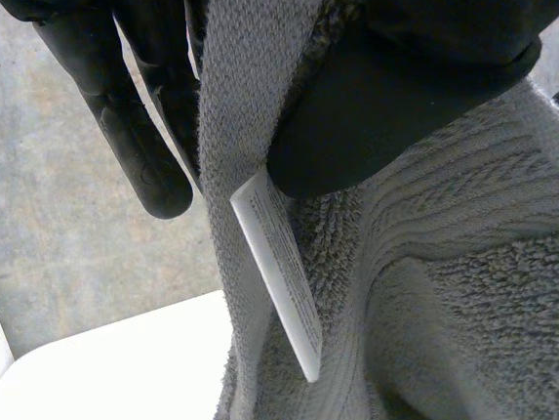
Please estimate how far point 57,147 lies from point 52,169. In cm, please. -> 3.9
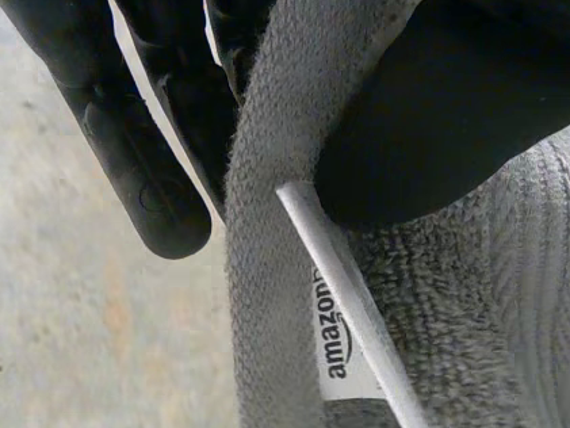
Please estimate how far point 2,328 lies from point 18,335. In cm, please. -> 1.6
